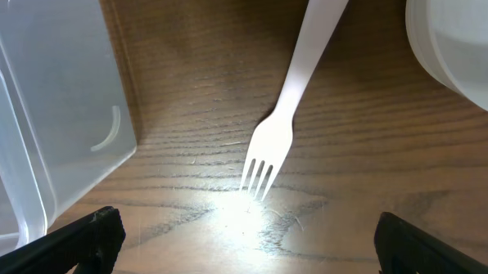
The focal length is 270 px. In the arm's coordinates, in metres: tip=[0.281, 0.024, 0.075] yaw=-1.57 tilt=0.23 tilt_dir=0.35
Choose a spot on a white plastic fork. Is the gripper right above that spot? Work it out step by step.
White plastic fork: pixel (269, 145)
Where the gripper would land: (255, 159)
Gap right in the picture ~ 0.009 m
Gap up in the picture ~ 0.010 m
Picture right, in the arm's axes = (cos(yaw), sin(yaw)) = (cos(-1.57), sin(-1.57)) = (0.001, -1.000)
Picture up, in the arm's axes = (-sin(yaw), cos(yaw)) = (1.000, 0.001)
Move = gap right * picture right + gap up * picture up = 0.009 * (0.001, -1.000) + 0.010 * (1.000, 0.001) = (0.010, -0.009) m
Target = tip + move = (0.281, 0.024) + (0.010, -0.009) = (0.291, 0.015) m
Distance to move = sqrt(0.010**2 + (-0.009)**2) = 0.013 m
Lined up (within 0.02 m)? 0.013 < 0.02, so yes
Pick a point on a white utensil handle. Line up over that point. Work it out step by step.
White utensil handle: pixel (318, 15)
Where the gripper would land: (255, 159)
Gap right in the picture ~ 0.034 m
Gap up in the picture ~ 0.088 m
Picture right, in the arm's axes = (cos(yaw), sin(yaw)) = (cos(-1.57), sin(-1.57)) = (0.001, -1.000)
Picture up, in the arm's axes = (-sin(yaw), cos(yaw)) = (1.000, 0.001)
Move = gap right * picture right + gap up * picture up = 0.034 * (0.001, -1.000) + 0.088 * (1.000, 0.001) = (0.088, -0.034) m
Target = tip + move = (0.281, 0.024) + (0.088, -0.034) = (0.369, -0.010) m
Distance to move = sqrt(0.088**2 + (-0.034)**2) = 0.094 m
Lined up already (within 0.02 m)? 0.094 >= 0.02, so no
